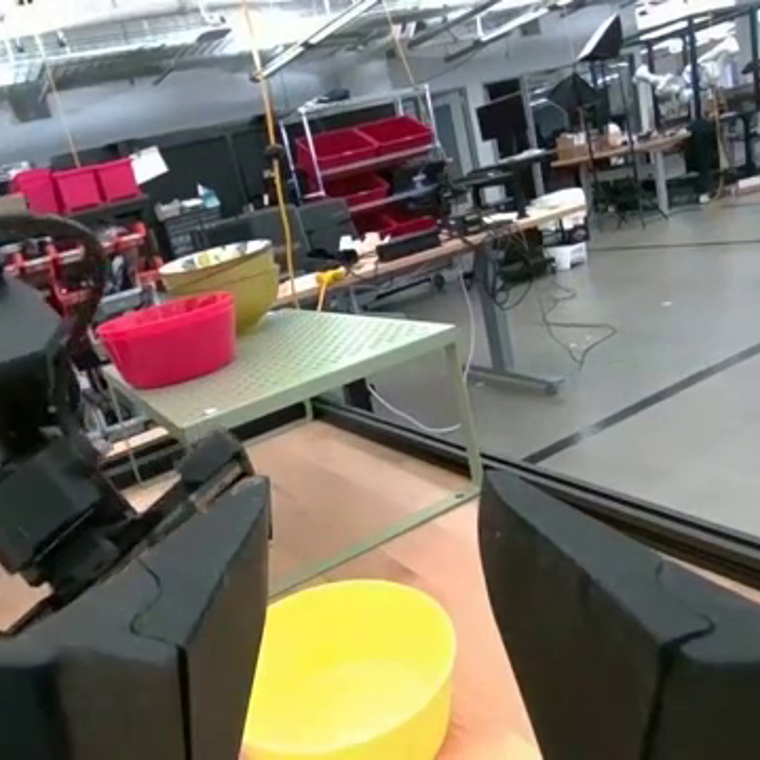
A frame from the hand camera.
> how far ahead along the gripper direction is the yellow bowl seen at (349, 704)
17.5 cm
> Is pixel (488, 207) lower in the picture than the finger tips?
No
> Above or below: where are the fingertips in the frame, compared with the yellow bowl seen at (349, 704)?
Above
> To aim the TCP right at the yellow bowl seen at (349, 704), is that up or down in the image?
Down
